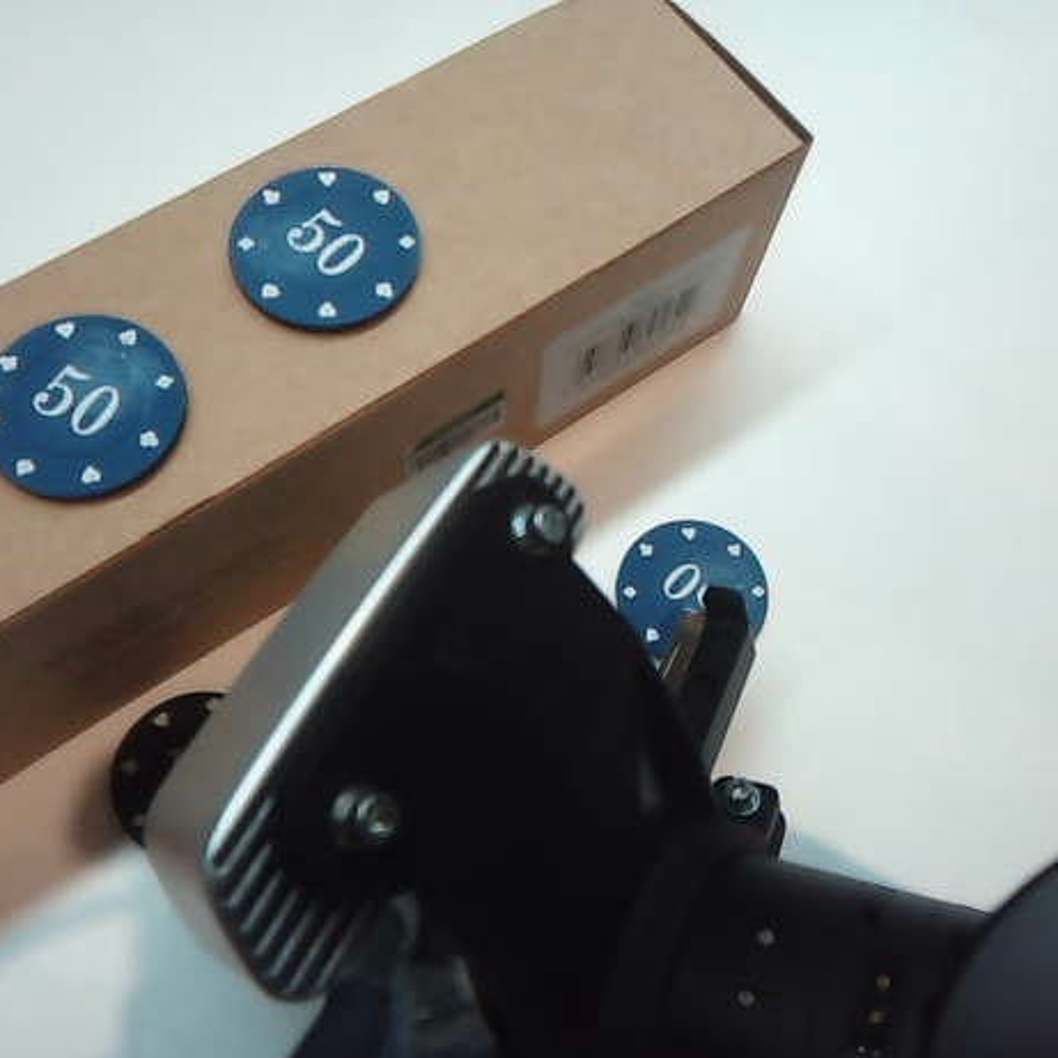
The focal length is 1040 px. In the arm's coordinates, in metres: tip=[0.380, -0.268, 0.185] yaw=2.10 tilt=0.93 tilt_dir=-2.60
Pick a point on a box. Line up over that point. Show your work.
Box: pixel (593, 170)
Going straight down, the gripper lands at: (467, 1000)
Gap right in the picture ≈ 0.024 m
Gap up in the picture ≈ 0.164 m
Picture right, in the arm's axes = (cos(yaw), sin(yaw)) = (cos(2.10), sin(2.10)) = (-0.505, 0.863)
Picture up, in the arm's axes = (-sin(yaw), cos(yaw)) = (-0.863, -0.505)
Move = gap right × picture right + gap up × picture up = 0.024 × (-0.505, 0.863) + 0.164 × (-0.863, -0.505) = (-0.154, -0.062) m
Goal = tip + move = (0.380, -0.268) + (-0.154, -0.062) = (0.226, -0.330) m
Distance to move = √((-0.154)² + (-0.062)²) = 0.166 m
Lined up before the move (within 0.02 m)? 0.166 ≥ 0.02, so no
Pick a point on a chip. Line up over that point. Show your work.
Chip: pixel (322, 242)
Going straight down, the gripper lands at: (467, 1000)
Gap right in the picture ≈ -0.031 m
Gap up in the picture ≈ 0.141 m
Picture right, in the arm's axes = (cos(yaw), sin(yaw)) = (cos(2.10), sin(2.10)) = (-0.505, 0.863)
Picture up, in the arm's axes = (-sin(yaw), cos(yaw)) = (-0.863, -0.505)
Move = gap right × picture right + gap up × picture up = -0.031 × (-0.505, 0.863) + 0.141 × (-0.863, -0.505) = (-0.106, -0.098) m
Goal = tip + move = (0.380, -0.268) + (-0.106, -0.098) = (0.274, -0.366) m
Distance to move = √((-0.106)² + (-0.098)²) = 0.144 m
Lined up before the move (within 0.02 m)? 0.144 ≥ 0.02, so no
